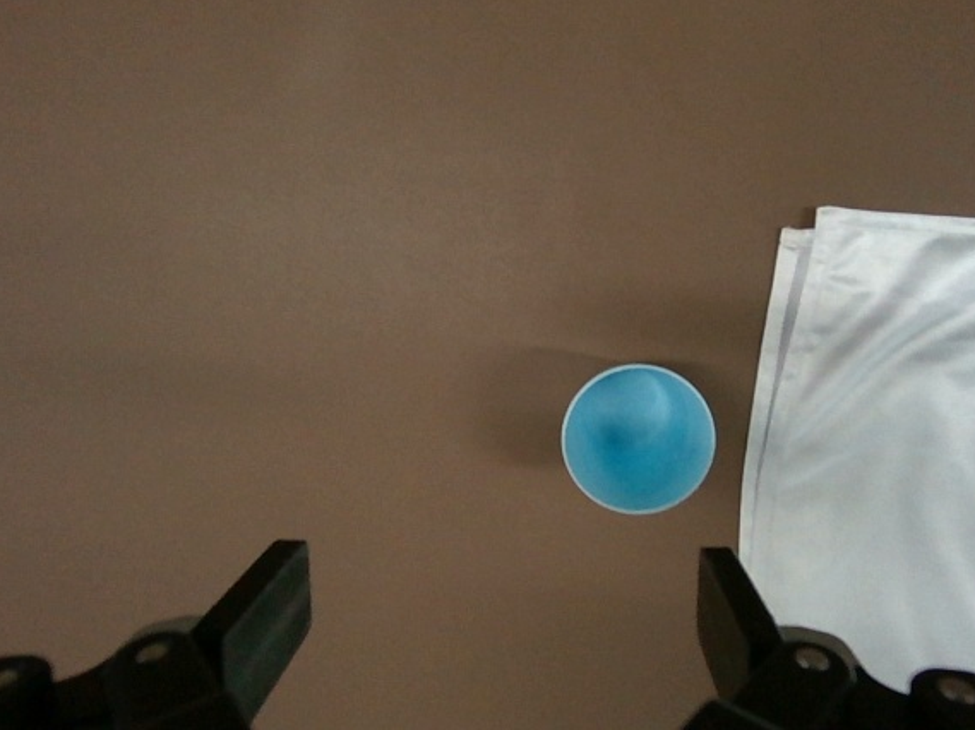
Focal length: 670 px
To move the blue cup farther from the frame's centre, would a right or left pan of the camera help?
Left.
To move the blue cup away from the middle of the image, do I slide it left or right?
Right.
